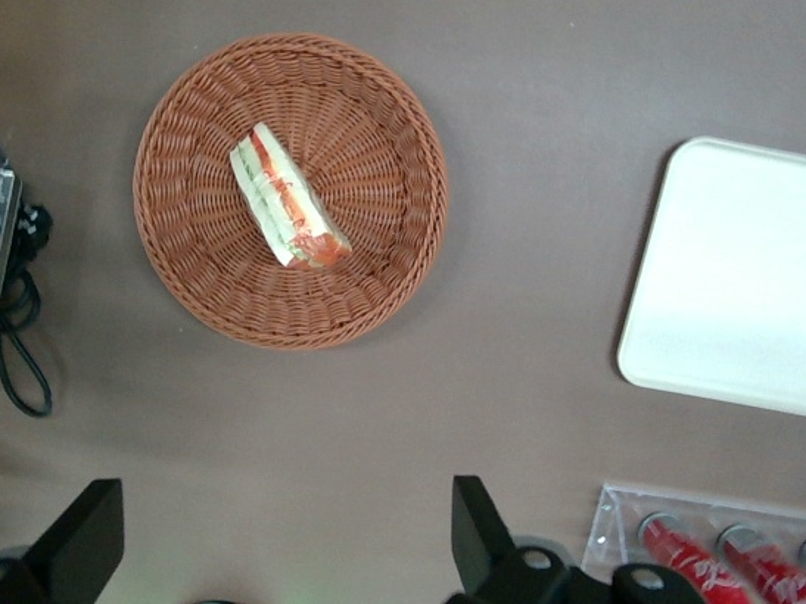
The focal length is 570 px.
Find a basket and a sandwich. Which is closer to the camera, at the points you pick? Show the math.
Basket: at (189, 265), depth ≈ 56.5 cm
Sandwich: at (285, 195), depth ≈ 48.5 cm
Comparison: 48.5 < 56.5
Closer: sandwich
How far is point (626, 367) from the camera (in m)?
0.61
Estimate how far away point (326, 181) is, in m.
0.57
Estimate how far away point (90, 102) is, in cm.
57.1
